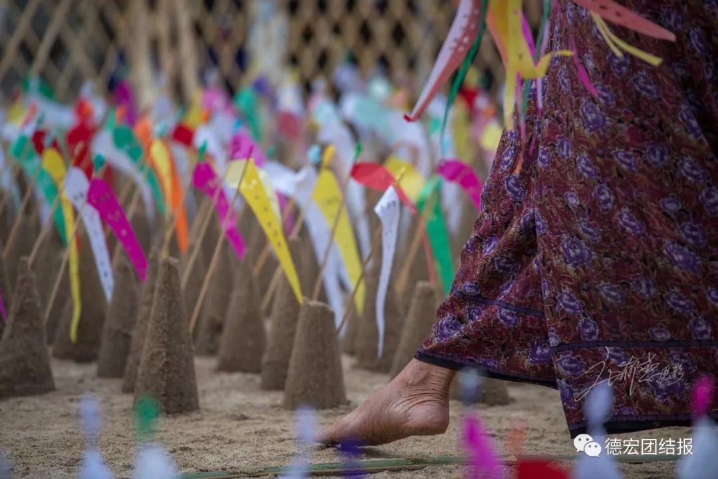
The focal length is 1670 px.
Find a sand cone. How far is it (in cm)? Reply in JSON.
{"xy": [168, 348], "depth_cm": 300.9}
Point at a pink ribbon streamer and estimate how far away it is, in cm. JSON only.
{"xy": [117, 223], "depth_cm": 329.1}
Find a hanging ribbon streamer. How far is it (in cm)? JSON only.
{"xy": [66, 211], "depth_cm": 343.7}
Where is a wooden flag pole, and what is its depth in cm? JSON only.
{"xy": [215, 252], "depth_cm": 326.4}
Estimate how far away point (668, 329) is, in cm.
248.2
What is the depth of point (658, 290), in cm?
248.6
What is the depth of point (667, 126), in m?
2.486
